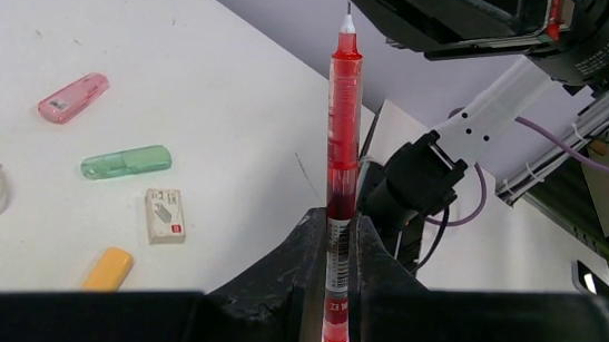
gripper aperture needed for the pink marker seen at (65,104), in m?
Maybe 0.029 metres.
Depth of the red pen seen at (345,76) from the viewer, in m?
Maybe 0.122 metres.
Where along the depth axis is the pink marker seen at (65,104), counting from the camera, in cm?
43.1 centimetres.
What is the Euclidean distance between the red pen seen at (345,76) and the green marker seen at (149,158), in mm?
My estimate is 389 millimetres.
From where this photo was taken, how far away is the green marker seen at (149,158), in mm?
Maybe 449 millimetres.
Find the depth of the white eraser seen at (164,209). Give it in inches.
Somewhere near 16.5 inches.
